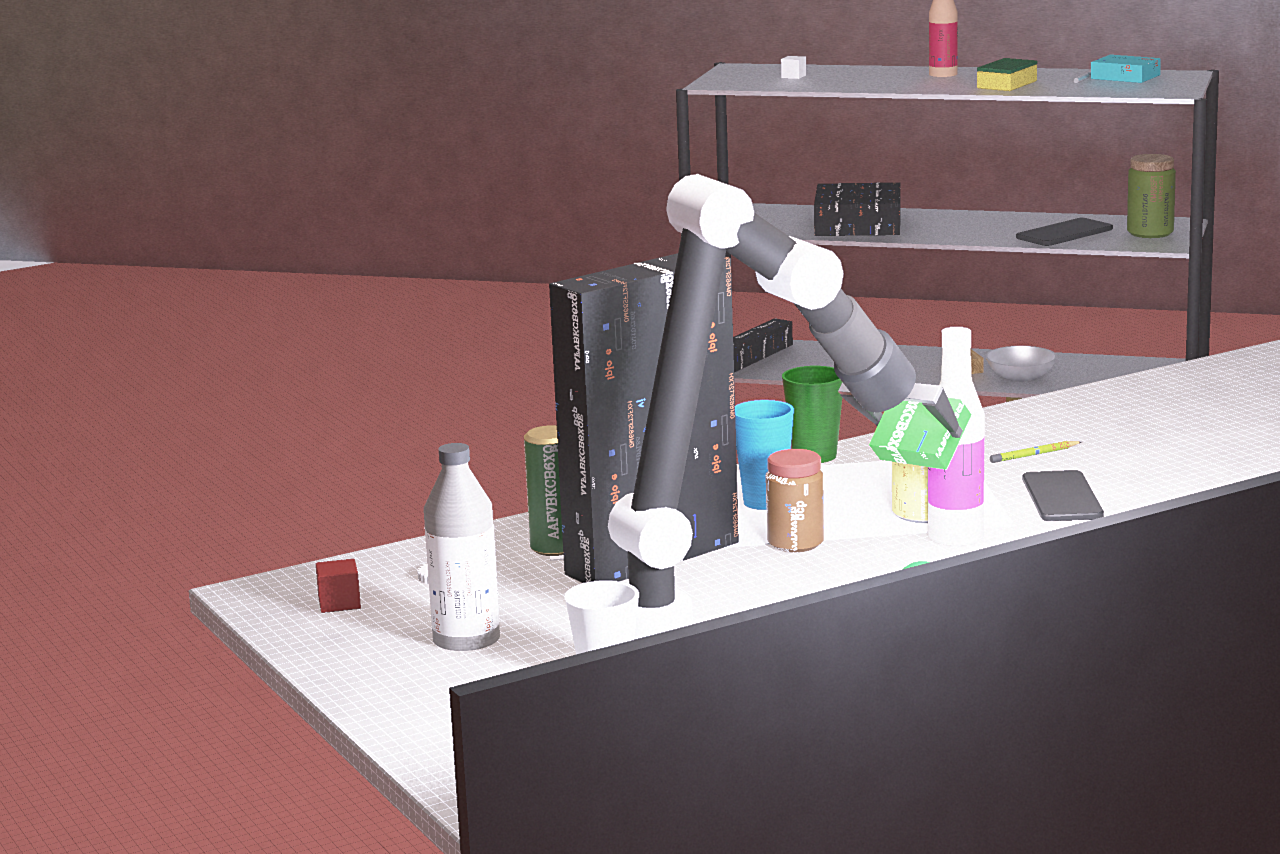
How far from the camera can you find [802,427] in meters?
2.92

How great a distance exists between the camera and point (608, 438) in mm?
2545

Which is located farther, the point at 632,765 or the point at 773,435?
the point at 773,435

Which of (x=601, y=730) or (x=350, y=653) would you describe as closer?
(x=601, y=730)

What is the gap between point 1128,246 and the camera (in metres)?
3.85

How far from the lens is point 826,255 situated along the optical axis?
2367 millimetres

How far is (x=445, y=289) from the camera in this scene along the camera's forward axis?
6.53 meters

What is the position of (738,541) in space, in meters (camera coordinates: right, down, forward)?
(0.107, 0.125, 2.691)

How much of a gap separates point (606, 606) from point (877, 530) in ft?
1.43

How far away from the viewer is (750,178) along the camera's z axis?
6282 mm

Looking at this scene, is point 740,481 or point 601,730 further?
point 740,481

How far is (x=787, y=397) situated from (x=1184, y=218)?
1329mm

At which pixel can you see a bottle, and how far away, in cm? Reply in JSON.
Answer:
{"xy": [461, 556], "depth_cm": 241.7}

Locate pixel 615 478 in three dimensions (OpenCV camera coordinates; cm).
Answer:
(-2.5, 5.3, 256.4)

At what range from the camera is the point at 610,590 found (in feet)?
7.85

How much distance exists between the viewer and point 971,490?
2.64m

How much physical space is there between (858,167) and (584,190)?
2.396 ft

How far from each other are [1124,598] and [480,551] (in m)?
0.62

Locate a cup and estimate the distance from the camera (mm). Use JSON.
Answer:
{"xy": [758, 443], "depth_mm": 2753}
